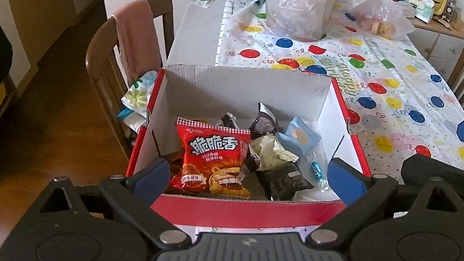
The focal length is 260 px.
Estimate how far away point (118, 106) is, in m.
0.72
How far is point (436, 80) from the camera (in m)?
0.63
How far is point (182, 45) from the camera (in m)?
0.63
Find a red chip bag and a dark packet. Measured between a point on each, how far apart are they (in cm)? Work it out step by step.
Red chip bag: at (214, 156), depth ≈ 30.5 cm
Dark packet: at (281, 183), depth ≈ 32.8 cm
Difference in the image plane ≈ 9.5 cm
Depth difference = 32.8 - 30.5 = 2.3 cm
Total distance = √(difference in the image plane² + depth difference²) = √(9.5² + 2.3²) = 9.8 cm
